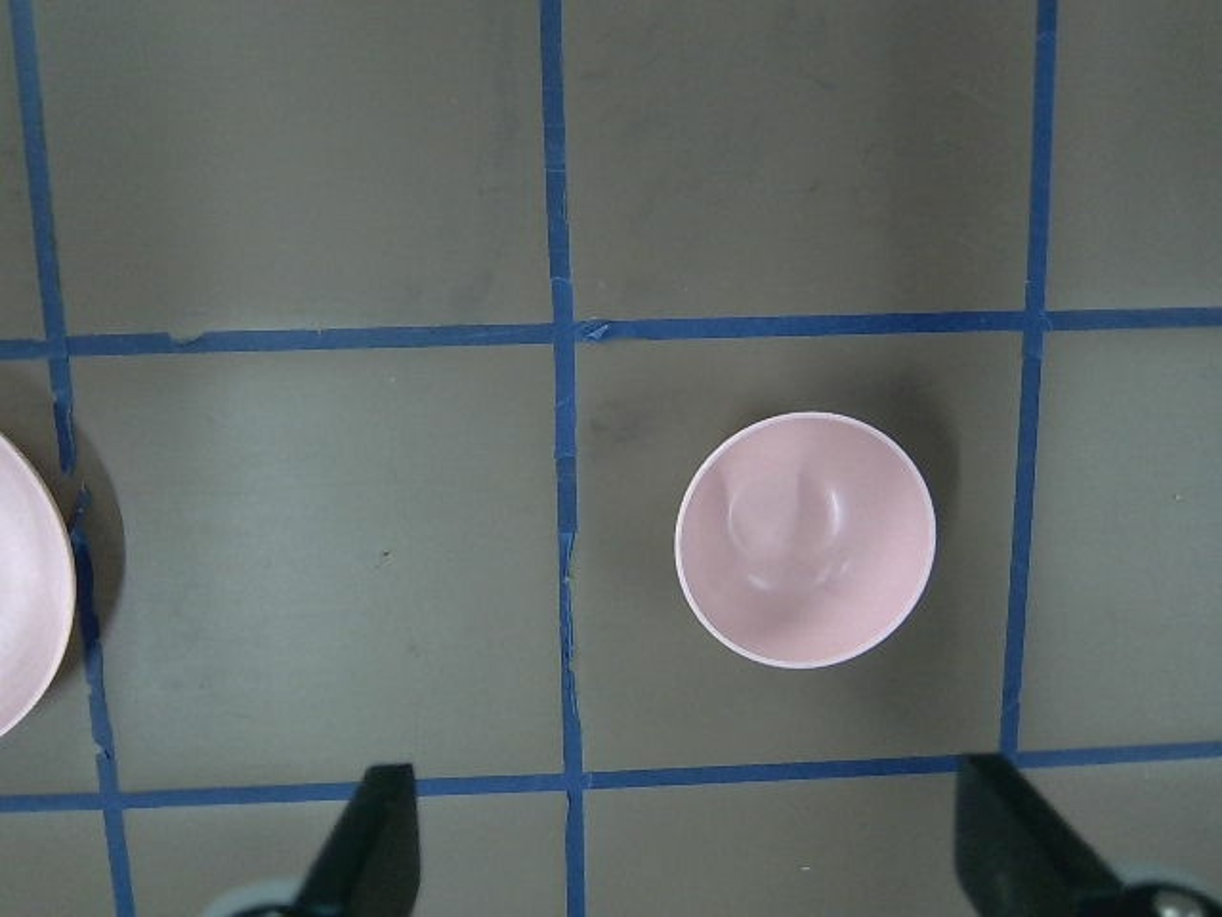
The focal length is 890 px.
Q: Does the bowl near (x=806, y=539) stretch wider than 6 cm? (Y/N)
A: Y
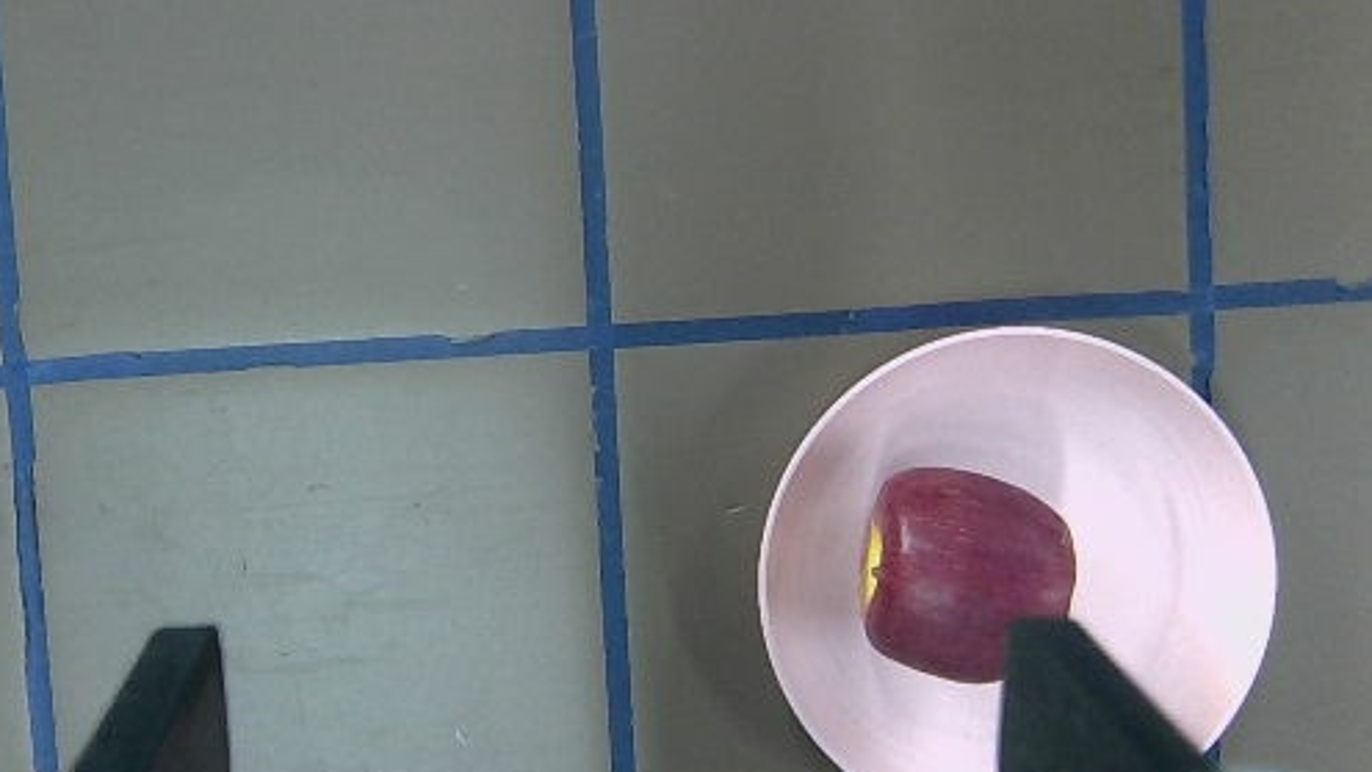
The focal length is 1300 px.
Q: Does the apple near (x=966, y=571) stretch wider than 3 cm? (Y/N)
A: Y
